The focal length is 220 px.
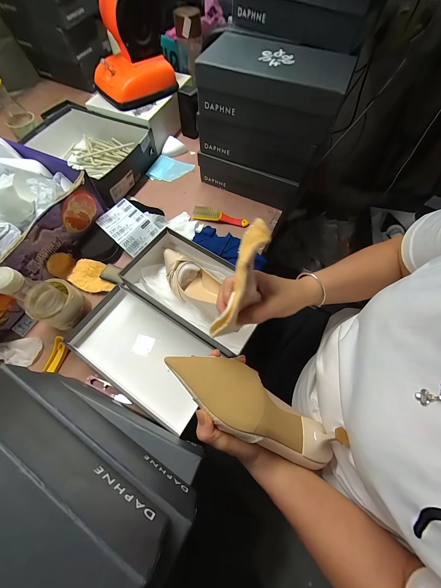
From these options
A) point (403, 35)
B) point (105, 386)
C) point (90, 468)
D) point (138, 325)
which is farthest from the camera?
point (403, 35)

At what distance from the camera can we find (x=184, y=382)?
0.279 metres

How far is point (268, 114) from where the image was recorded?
461mm

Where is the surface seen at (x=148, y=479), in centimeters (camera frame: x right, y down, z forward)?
(-8.4, 21.5, 25.6)

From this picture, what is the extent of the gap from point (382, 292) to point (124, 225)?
1.846ft

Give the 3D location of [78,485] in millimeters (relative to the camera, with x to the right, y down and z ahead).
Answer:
(-121, 163, 188)

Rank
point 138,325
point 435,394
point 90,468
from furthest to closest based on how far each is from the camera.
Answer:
point 138,325, point 90,468, point 435,394

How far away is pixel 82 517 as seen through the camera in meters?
0.158

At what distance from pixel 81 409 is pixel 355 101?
41.94 inches

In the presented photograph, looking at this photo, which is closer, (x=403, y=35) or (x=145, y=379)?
(x=145, y=379)

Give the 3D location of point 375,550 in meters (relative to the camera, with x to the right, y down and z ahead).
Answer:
(0.162, 0.268, 0.231)

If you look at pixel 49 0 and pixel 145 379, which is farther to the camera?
pixel 49 0

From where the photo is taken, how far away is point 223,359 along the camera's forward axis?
0.297 m

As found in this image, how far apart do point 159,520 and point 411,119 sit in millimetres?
1159

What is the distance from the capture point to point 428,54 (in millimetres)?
572

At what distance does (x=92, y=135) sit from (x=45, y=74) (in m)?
0.488

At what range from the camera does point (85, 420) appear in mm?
288

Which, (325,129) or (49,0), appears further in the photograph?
(49,0)

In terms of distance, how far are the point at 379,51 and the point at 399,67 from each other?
7.1cm

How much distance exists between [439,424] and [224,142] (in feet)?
2.094

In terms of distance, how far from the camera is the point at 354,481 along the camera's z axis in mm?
277

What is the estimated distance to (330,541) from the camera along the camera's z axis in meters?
0.239

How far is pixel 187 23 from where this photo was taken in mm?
629
